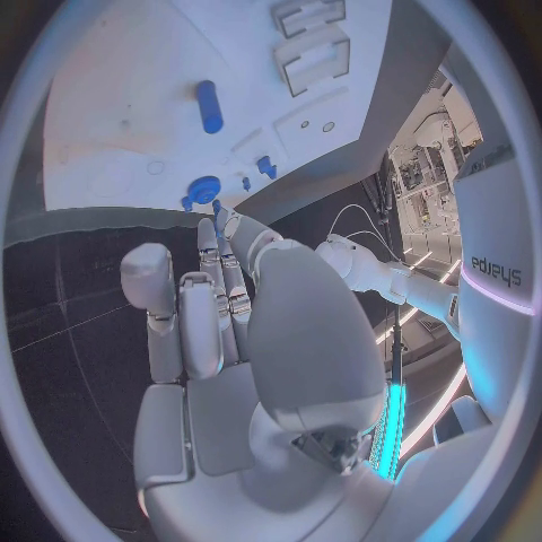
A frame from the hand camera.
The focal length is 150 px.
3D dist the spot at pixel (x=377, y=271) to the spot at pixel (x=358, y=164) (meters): 0.285
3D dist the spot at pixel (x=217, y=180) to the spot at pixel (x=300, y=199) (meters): 0.435
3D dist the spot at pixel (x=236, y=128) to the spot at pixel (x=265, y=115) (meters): 0.039
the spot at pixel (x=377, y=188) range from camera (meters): 0.618
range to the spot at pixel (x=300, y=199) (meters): 0.597
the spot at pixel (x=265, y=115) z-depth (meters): 0.155
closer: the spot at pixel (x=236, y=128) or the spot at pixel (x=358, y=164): spot at pixel (x=236, y=128)
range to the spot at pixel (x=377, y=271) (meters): 0.386
